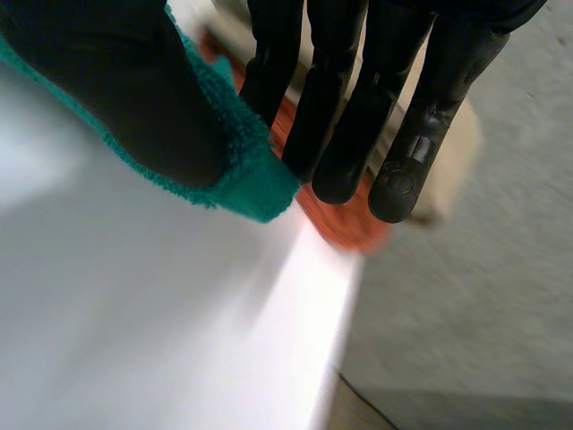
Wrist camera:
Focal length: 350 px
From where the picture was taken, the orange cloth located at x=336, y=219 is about 0.262 m away.
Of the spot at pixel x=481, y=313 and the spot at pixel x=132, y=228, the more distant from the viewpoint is the spot at pixel x=481, y=313.
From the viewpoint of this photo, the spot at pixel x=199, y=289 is 0.183 m away.
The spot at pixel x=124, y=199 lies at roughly 0.172 m from the camera.
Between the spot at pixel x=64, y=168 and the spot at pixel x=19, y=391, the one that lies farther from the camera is the spot at pixel x=64, y=168.
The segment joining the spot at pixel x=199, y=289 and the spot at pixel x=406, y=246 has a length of 0.711 m.
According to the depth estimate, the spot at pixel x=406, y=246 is 0.813 m from the camera.
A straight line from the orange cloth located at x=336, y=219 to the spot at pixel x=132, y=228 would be 0.145 m long.
